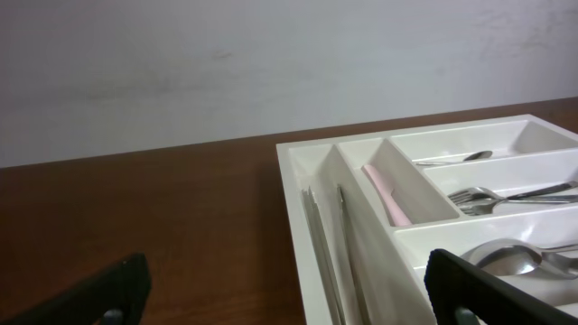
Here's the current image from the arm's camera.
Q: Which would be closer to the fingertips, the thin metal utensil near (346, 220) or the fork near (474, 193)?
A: The thin metal utensil is nearest.
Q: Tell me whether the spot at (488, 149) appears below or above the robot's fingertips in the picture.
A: The spot at (488, 149) appears above the robot's fingertips in the picture.
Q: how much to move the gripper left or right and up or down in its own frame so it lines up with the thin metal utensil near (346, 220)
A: Go 70 mm to the right and 153 mm down.
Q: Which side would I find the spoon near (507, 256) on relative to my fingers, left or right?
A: I'd say right.
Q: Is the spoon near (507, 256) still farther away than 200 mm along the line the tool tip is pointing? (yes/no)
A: no
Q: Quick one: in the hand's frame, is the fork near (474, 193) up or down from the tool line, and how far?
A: For the arm to point straight at the fork near (474, 193), its up/down shift in gripper coordinates is 131 mm down.
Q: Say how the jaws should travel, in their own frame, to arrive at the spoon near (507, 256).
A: In the end effector's own frame, reaching the spoon near (507, 256) takes a move of 210 mm to the right, 133 mm down and 142 mm forward.
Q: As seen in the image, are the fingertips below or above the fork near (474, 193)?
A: In the image, the fingertips are below the fork near (474, 193).
